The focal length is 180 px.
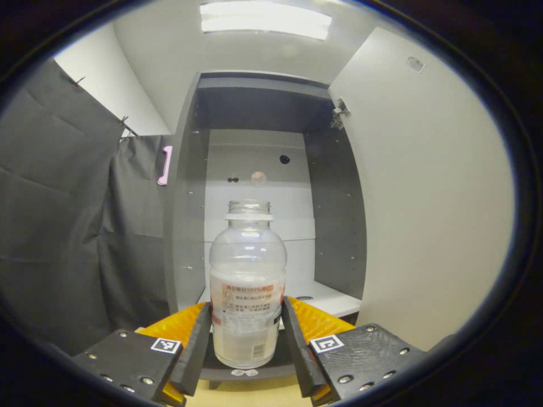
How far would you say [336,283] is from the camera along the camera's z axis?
0.412 m

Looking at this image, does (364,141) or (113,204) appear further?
(113,204)

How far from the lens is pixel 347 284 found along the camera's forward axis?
37.2 cm

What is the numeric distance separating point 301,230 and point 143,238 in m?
0.758

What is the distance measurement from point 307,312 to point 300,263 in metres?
0.443

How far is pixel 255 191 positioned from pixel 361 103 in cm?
41.0

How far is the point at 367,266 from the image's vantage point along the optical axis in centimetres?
31.8

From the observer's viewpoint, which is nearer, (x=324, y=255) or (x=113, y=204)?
(x=324, y=255)

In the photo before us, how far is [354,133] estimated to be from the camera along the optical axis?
365mm

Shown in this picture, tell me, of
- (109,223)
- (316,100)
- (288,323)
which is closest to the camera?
(288,323)

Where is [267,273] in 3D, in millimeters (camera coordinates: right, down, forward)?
(-1, 57, 121)

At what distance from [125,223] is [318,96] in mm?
1076

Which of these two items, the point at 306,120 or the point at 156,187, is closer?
the point at 306,120

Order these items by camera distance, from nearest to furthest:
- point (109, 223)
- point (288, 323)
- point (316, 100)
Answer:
point (288, 323) < point (316, 100) < point (109, 223)

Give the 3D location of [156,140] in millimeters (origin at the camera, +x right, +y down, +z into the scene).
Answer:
(-762, -501, 976)

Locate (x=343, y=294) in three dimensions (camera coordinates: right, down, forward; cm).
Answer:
(18.7, 24.7, 36.5)

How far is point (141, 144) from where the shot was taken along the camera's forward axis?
3.026 feet

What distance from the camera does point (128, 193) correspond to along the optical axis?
784mm

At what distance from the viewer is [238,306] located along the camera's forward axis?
11.0 centimetres

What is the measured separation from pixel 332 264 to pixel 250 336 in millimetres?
392

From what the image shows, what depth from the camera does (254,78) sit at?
37.6 centimetres

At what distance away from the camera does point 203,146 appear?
1.523ft

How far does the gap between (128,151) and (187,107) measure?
0.976 m
